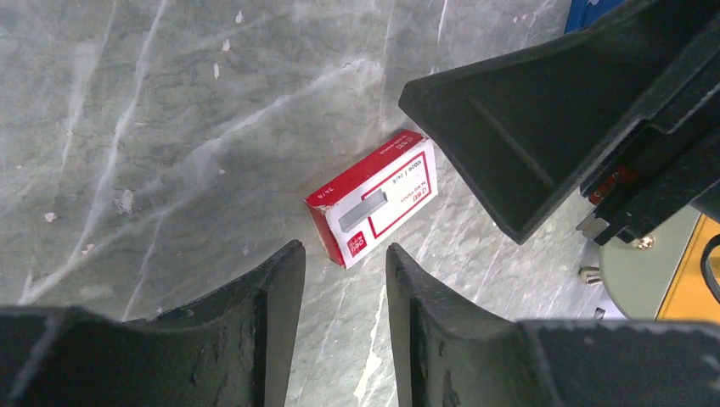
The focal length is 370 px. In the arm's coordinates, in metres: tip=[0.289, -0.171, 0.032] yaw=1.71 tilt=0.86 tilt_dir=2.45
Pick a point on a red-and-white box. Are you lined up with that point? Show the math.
Red-and-white box: at (366, 203)
Where the gripper would land if lowered straight down: (317, 233)
Error right in the picture ≈ 0.023 m
Error up in the picture ≈ 0.011 m
Picture right, in the arm's axes = (cos(yaw), sin(yaw)) = (cos(1.71), sin(1.71)) = (-0.139, 0.990)
Picture up, in the arm's axes = (-sin(yaw), cos(yaw)) = (-0.990, -0.139)
Move = error right × picture right + error up × picture up = 0.023 × (-0.139, 0.990) + 0.011 × (-0.990, -0.139) = (-0.014, 0.021) m
Goal = tip + move = (0.289, -0.171) + (-0.014, 0.021) = (0.275, -0.150) m
Length of the move = √((-0.014)² + 0.021²) = 0.025 m
Lined up (within 0.02 m)? 0.025 ≥ 0.02, so no
